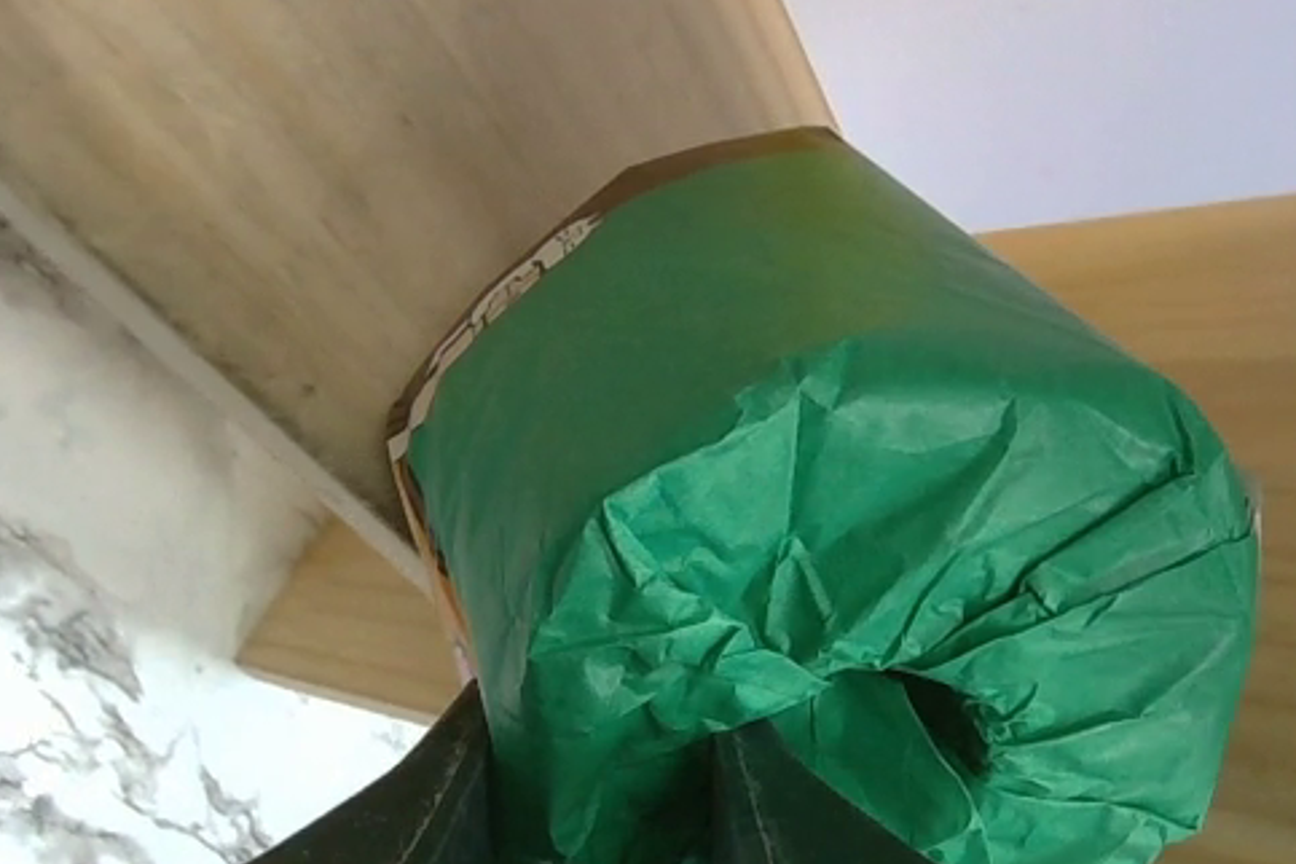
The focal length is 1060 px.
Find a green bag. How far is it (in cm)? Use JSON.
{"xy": [766, 454], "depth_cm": 10.8}
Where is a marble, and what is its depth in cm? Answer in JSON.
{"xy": [38, 543], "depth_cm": 35.4}
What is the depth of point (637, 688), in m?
0.111
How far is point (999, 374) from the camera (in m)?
0.111
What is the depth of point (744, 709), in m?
0.118
